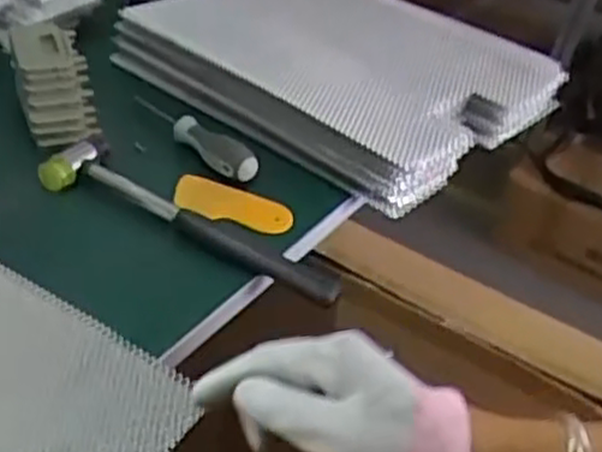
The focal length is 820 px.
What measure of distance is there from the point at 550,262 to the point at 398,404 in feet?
4.635

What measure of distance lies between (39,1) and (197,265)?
338 millimetres

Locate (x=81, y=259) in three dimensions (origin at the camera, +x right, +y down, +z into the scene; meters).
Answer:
(-0.171, 0.026, 0.625)

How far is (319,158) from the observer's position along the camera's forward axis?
26.04 inches

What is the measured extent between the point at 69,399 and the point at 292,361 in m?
0.146

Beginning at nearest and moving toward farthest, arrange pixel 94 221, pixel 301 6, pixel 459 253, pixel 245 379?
pixel 245 379 < pixel 94 221 < pixel 301 6 < pixel 459 253

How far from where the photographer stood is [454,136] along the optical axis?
728 millimetres

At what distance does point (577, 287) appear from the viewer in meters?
1.707

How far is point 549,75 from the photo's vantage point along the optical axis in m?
0.784

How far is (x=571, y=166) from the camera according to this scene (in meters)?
1.855

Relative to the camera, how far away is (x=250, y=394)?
1.313 feet

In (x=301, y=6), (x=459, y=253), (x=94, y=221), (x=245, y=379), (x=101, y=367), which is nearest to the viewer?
(x=245, y=379)

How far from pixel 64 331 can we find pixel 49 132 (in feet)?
0.736

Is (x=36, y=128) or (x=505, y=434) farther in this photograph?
(x=36, y=128)

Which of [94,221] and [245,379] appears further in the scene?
[94,221]

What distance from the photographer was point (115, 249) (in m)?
0.615

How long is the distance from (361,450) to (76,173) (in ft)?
1.100

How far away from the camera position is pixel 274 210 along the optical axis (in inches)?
24.86

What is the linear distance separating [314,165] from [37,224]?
0.223m

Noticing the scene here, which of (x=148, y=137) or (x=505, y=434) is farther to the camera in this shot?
(x=148, y=137)

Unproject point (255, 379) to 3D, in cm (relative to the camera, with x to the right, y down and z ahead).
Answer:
(-2.3, 7.6, 40.4)

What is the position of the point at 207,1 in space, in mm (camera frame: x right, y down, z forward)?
(-93, -218, 804)

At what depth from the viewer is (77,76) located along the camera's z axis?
0.685 m
